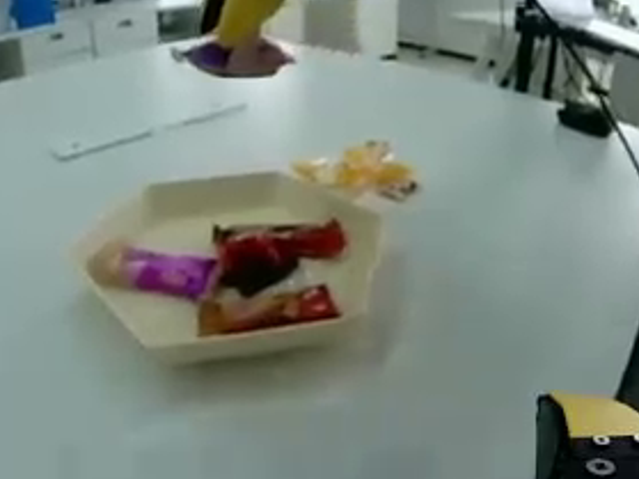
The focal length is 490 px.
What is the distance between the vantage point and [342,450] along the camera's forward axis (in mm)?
227

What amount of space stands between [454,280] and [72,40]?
2.394 metres

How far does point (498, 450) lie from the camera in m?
0.226

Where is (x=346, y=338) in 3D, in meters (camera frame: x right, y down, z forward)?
(0.018, 0.061, 0.298)

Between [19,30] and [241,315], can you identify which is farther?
[19,30]

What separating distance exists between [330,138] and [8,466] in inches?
19.64

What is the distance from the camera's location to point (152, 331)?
0.282 meters

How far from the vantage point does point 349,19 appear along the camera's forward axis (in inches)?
147.24

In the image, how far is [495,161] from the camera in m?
0.548

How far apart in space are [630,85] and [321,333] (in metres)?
2.183

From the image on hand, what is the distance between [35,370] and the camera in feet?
0.813

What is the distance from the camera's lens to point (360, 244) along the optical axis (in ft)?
1.190

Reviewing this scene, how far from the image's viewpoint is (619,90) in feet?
5.821

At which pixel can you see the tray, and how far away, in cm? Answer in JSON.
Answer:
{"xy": [234, 269], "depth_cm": 32.3}

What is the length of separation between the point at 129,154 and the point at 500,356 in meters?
0.451

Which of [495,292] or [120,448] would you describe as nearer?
[120,448]

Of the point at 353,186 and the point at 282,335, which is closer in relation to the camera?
the point at 282,335

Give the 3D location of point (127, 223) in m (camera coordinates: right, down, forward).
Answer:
(-0.148, -0.011, 0.354)
